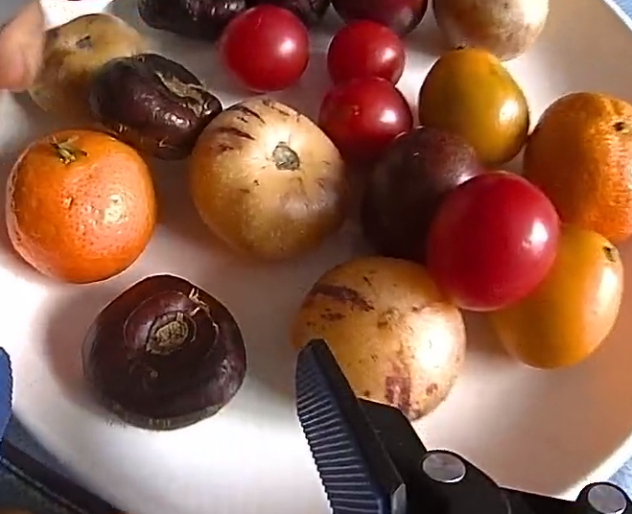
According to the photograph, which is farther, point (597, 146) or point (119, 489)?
point (597, 146)

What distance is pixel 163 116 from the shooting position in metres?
0.159

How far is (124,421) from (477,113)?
13.3 centimetres

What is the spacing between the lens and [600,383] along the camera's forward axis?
15.3cm

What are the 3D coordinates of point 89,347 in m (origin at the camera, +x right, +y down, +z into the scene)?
(-0.059, 0.025, 0.147)

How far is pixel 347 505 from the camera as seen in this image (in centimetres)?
9.3

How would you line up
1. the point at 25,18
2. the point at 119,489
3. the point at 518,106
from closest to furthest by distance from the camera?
the point at 25,18 < the point at 119,489 < the point at 518,106

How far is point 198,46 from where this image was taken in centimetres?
21.5

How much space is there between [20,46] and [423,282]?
10.5 cm

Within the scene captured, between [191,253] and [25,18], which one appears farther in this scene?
[191,253]

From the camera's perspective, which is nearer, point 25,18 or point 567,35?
point 25,18

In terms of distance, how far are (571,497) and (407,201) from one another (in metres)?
0.088

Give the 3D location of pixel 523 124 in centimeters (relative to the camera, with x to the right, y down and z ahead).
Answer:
(6.6, -3.9, 17.4)

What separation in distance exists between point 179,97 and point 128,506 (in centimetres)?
11.3

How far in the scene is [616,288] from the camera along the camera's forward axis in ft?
0.476

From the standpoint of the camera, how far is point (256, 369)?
0.167m

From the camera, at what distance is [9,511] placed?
0.443 feet

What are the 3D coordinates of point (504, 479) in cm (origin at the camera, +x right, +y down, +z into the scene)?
(5.1, 5.7, 14.0)

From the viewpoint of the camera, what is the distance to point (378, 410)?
0.101m

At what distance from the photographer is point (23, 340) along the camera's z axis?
0.146 m

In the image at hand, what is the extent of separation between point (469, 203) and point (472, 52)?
0.221ft

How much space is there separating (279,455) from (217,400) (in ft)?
0.084

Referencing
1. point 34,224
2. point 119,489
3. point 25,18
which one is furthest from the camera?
point 34,224
